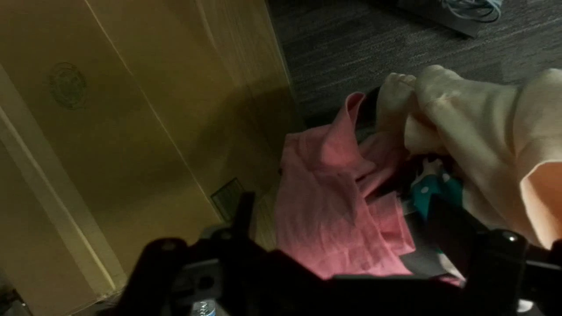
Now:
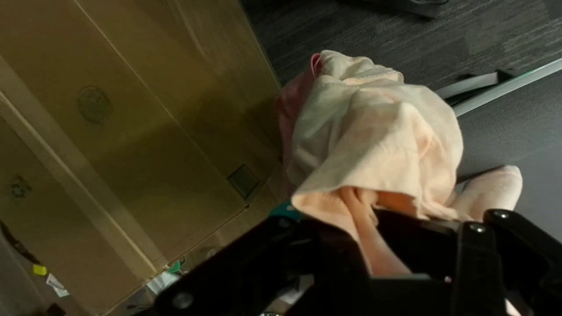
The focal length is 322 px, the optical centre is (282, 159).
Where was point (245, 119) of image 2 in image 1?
[248, 123]
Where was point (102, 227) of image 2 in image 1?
[63, 228]
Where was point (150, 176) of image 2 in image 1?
[122, 180]
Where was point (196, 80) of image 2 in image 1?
[198, 71]
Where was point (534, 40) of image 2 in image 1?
out of view
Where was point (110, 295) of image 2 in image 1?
[64, 304]
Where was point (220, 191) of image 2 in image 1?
[201, 212]
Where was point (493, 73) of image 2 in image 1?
hidden
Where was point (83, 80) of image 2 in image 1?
[56, 56]
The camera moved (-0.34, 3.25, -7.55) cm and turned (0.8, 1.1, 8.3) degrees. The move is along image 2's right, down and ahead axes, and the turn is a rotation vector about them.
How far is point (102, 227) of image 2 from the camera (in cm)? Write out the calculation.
Same point in image 1: (63, 228)
Lens distortion: small
Without the rotation = (63, 228) rotated by (-0.8, -1.1, -8.3) degrees = (66, 266)
Shift in y = 266 - 227 = 39 px
Pixels from centre = 266 - 159 = 107 px
Depth = (focal length * move down - pixels from centre * move ahead) / shift = (322 * 3.25 - 107 * (-7.55)) / 39 = (1046.5 - (-807.85)) / 39 = 1854.35 / 39 = 47.5 cm
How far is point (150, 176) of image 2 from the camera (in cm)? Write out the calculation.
Same point in image 1: (122, 180)
Lens distortion: small
Without the rotation = (122, 180) rotated by (-0.8, -1.1, -8.3) degrees = (119, 208)
Shift in y = 208 - 176 = 32 px
Pixels from centre = 208 - 159 = 49 px
Depth = (focal length * move down - pixels from centre * move ahead) / shift = (322 * 3.25 - 49 * (-7.55)) / 32 = (1046.5 - (-369.95)) / 32 = 1416.45 / 32 = 44.3 cm
